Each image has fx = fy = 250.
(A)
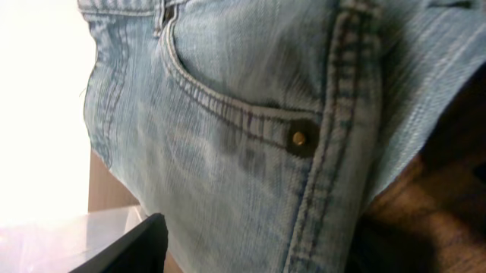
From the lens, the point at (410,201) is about 8 centimetres away.
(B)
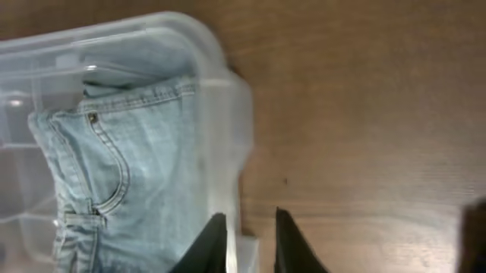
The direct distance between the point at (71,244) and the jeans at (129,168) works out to 11 centimetres.
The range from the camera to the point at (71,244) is 27 centimetres.
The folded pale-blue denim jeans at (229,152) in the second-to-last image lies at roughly 10 centimetres from the camera.
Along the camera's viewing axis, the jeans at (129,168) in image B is 25 centimetres out.
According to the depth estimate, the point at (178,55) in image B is 24 centimetres from the camera.
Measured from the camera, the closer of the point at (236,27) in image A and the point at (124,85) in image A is the point at (236,27) in image A.
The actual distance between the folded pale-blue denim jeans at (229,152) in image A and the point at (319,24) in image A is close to 6 centimetres.
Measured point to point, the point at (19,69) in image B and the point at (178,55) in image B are 22 centimetres apart.
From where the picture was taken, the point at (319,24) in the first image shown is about 6 centimetres away.
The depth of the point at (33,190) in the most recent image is 35 centimetres.
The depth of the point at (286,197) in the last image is 25 centimetres.
